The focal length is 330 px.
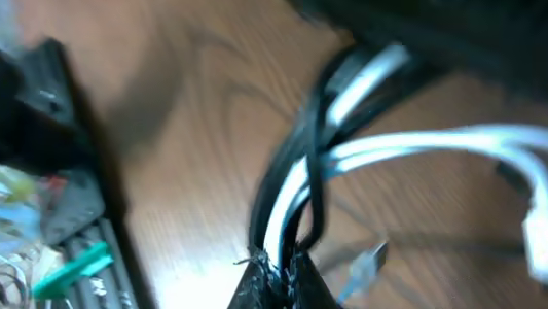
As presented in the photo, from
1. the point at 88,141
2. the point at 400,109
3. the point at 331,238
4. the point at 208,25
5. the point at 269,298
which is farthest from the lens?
the point at 208,25

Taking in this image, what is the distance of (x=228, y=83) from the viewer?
1.217ft

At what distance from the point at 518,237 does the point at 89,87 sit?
0.48 meters

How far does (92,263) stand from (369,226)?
9.91 inches

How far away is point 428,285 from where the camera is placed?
9.89 inches

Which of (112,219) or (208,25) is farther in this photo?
(208,25)

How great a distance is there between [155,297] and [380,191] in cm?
22.3

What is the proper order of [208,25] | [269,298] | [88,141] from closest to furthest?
[269,298] → [88,141] → [208,25]

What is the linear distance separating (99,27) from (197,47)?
0.567 ft

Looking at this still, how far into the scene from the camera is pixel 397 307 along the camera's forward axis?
0.25 metres

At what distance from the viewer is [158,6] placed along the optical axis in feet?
1.47

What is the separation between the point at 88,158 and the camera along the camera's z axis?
1.133 ft

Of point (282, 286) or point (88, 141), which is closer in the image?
point (282, 286)

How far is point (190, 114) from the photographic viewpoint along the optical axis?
36.7cm

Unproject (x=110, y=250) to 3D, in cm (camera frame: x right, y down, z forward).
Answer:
(-15.2, 8.9, 30.3)

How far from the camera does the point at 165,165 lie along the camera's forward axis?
0.35 m

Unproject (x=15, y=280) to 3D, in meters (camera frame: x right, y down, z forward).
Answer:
(-1.053, 0.513, 1.312)

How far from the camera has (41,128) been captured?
0.32 meters

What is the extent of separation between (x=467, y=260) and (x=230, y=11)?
361 mm

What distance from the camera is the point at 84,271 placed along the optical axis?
0.30 m

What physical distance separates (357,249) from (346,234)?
1.5 cm

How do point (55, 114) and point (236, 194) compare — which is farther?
point (55, 114)

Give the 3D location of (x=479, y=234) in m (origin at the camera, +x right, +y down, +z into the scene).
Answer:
(0.158, 0.061, 0.256)
